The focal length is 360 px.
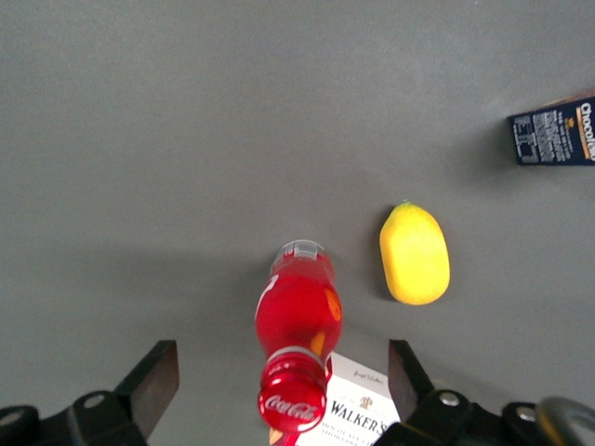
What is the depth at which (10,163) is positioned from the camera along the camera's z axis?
0.999ft

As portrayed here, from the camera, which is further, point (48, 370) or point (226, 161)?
point (48, 370)

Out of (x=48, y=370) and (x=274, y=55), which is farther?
(x=48, y=370)

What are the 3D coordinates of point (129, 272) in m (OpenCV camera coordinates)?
(-0.154, 0.044, 0.320)

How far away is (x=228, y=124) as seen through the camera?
29.9 centimetres

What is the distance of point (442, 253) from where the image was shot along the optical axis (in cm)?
26.9

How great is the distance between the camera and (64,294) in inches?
12.71

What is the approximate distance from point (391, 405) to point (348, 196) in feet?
0.585

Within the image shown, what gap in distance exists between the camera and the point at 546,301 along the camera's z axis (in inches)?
12.73

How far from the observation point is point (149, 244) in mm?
315

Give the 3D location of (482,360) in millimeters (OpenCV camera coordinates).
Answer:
(169, 128, 333)

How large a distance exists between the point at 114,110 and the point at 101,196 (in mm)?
74

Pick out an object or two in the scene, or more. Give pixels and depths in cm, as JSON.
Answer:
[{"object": "bottle", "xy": [297, 317], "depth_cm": 18.3}]

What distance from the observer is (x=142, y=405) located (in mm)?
110

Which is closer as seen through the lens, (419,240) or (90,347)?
(419,240)

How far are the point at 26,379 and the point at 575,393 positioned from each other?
0.521 meters

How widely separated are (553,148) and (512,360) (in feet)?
0.656

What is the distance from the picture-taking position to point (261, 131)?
0.984ft
